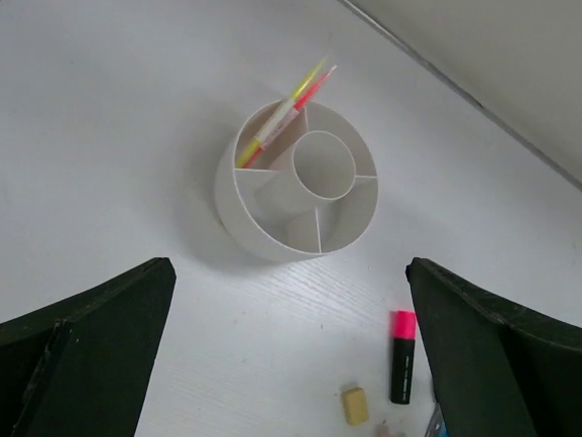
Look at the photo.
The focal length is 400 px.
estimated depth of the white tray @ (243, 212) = 32.5 cm
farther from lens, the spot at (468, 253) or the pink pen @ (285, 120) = the spot at (468, 253)
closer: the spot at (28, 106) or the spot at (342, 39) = the spot at (28, 106)
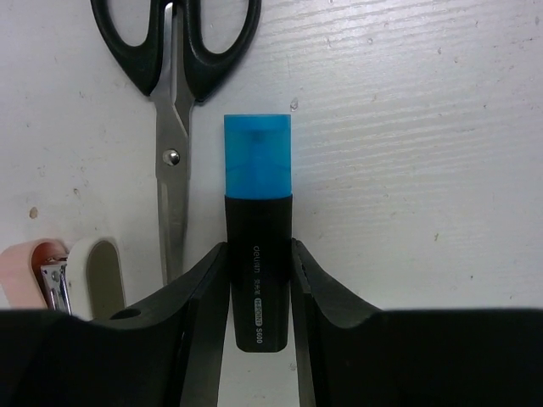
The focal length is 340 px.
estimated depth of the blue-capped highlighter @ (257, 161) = 12.2 cm
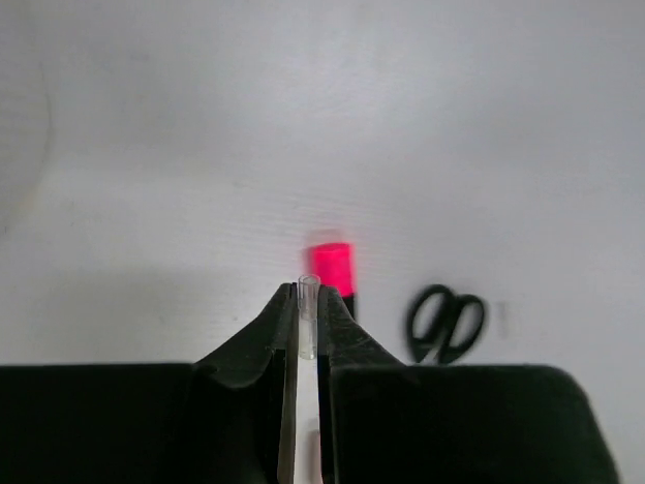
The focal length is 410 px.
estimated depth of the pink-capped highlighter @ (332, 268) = 25.2 cm
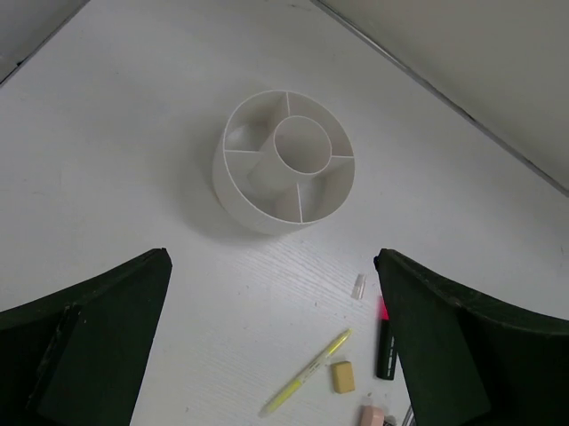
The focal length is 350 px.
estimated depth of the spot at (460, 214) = 55.7 cm
